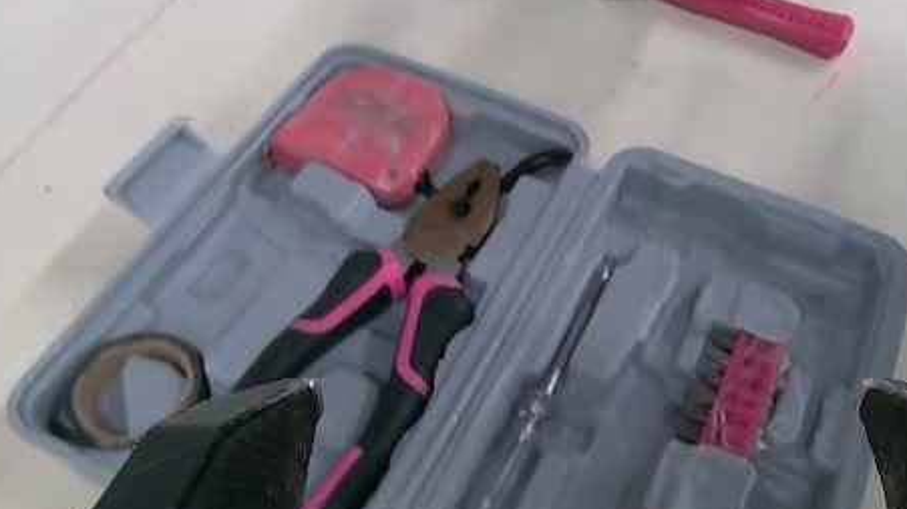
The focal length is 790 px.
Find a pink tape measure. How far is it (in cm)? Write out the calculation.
Location: (379, 123)
Opposite edges: (300, 107), (442, 156)
Size in the image = sqrt((442 - 300)**2 + (156 - 107)**2) = 150 px
Physical size ~ 5.9 cm
Distance from the camera = focal length * physical size / size in the image = 790 * 5.9 / 150 = 31.1 cm
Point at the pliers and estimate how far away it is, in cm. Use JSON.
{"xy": [419, 270], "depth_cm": 27.9}
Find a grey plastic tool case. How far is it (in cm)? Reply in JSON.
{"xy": [248, 240], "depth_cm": 28.2}
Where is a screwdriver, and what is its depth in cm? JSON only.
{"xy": [511, 455], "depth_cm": 24.4}
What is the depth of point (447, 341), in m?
0.262
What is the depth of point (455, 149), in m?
0.313
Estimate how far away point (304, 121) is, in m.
0.302
